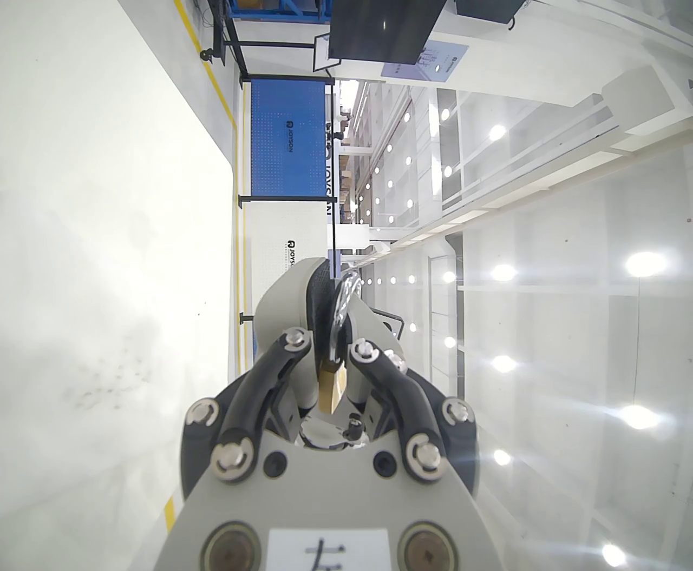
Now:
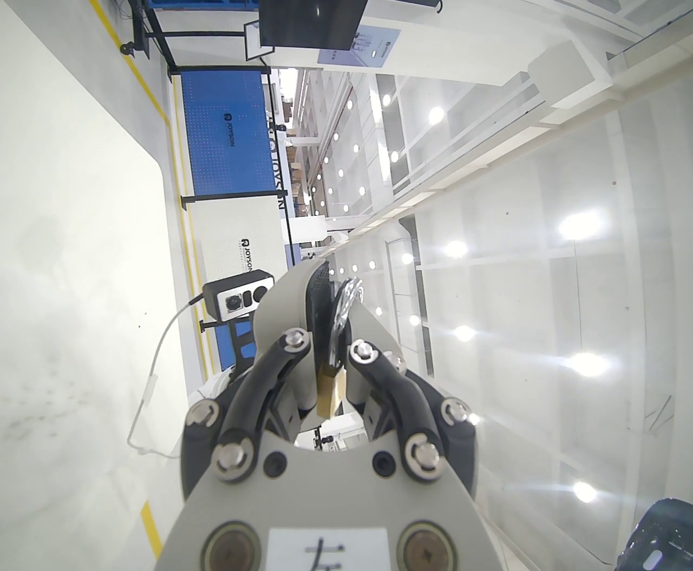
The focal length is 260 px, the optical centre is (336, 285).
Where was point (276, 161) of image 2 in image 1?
[329, 169]
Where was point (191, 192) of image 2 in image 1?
[248, 192]
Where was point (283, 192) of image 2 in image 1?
[333, 199]
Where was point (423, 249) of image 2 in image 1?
[467, 268]
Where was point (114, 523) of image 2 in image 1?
[151, 498]
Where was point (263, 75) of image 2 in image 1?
[327, 86]
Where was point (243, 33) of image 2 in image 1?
[313, 45]
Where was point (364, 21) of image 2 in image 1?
[432, 36]
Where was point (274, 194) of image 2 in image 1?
[324, 200]
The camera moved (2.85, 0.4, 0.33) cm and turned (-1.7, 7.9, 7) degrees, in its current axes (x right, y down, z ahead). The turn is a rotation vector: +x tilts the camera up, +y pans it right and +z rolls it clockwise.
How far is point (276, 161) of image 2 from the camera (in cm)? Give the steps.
Same point in image 1: (329, 169)
Lens distortion: small
Corrected for the turn = (329, 169) rotated by (1.7, -7.9, -7) degrees = (277, 162)
Shift in x = 277 - 276 = 1 px, too small to triangulate
Depth ~ 306.2 cm
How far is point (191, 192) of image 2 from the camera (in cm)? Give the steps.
Same point in image 1: (248, 192)
Lens distortion: small
Corrected for the turn = (248, 192) rotated by (1.7, -7.9, -7) degrees = (192, 192)
Shift in x = 192 - 191 = 1 px, too small to triangulate
Depth ~ 286.8 cm
